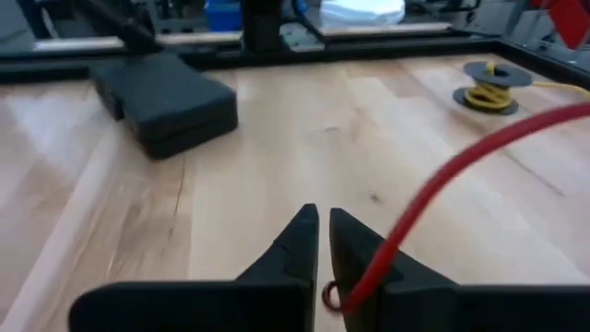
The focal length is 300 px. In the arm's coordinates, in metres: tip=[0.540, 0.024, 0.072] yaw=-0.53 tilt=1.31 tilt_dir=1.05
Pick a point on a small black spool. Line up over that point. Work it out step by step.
Small black spool: at (509, 77)
Where the gripper would land: (321, 317)
Error right in the image ~ 0.213 m
Error up in the image ~ 0.234 m
Image right, in the arm's axes = (cos(yaw), sin(yaw)) = (cos(-0.53), sin(-0.53)) = (0.863, -0.506)
Image up, in the arm's axes = (-sin(yaw), cos(yaw)) = (0.506, 0.863)
Move = error right * image right + error up * image up = 0.213 * (0.863, -0.506) + 0.234 * (0.506, 0.863) = (0.302, 0.094) m
Target = tip + move = (0.540, 0.024) + (0.302, 0.094) = (0.842, 0.118) m
Distance to move = sqrt(0.302**2 + 0.094**2) = 0.316 m
Lined up before moving (within 0.02 m)? 0.316 >= 0.02, so no
